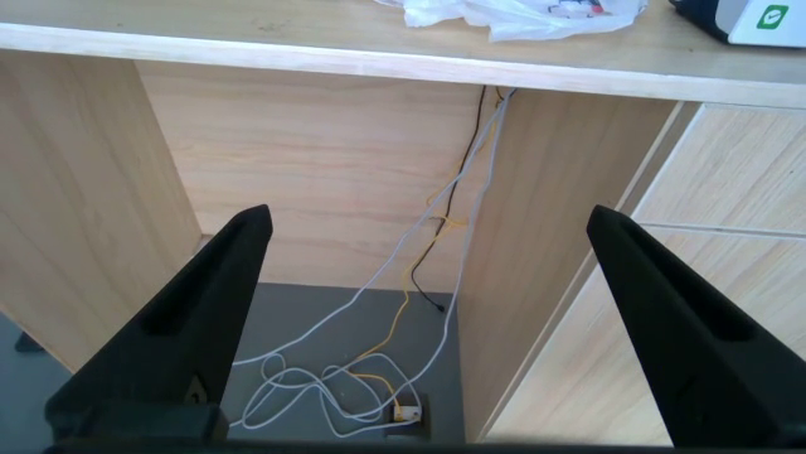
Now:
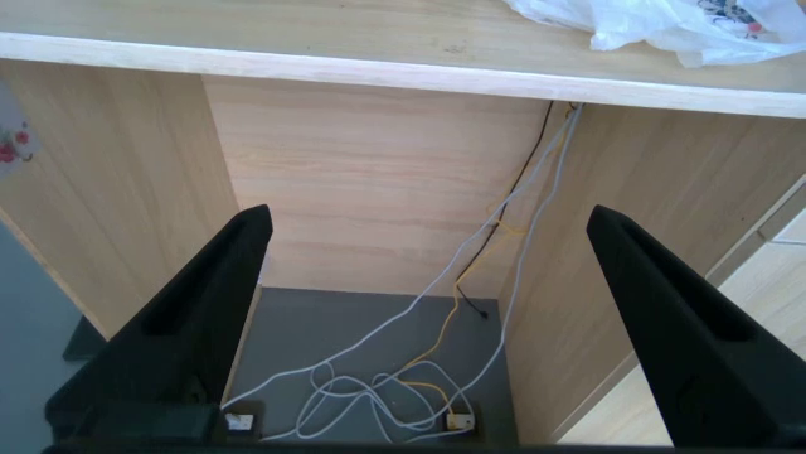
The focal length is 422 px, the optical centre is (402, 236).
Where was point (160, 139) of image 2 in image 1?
[83, 128]
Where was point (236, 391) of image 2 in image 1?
hidden
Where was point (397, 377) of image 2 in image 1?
[347, 369]
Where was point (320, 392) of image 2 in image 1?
[269, 384]
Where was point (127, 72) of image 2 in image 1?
[37, 60]
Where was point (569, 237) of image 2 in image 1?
[501, 228]
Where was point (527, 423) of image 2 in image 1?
[470, 415]
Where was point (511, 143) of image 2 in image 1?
[449, 134]
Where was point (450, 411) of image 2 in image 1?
[396, 403]
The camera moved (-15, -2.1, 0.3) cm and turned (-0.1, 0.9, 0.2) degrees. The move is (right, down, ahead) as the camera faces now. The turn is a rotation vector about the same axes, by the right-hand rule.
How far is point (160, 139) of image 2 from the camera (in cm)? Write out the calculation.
In image 1: (83, 128)
Lens distortion: small
Corrected for the turn = (83, 128) rotated by (0.1, -0.9, -0.2) degrees = (72, 127)
Parallax in x = 72 - 160 = -88 px
Pixels from centre = 72 - 402 = -330 px
Depth = (focal length × move right - pixels from centre × move ahead) / parallax = (422 × (-15) - (-330) × 0.3) / (-88) = (-6330 - (-99)) / (-88) = -6231 / (-88) = 70.8 cm
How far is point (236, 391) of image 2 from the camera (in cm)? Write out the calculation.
In image 1: hidden, so can't triangulate
Depth ≈ 110.9 cm
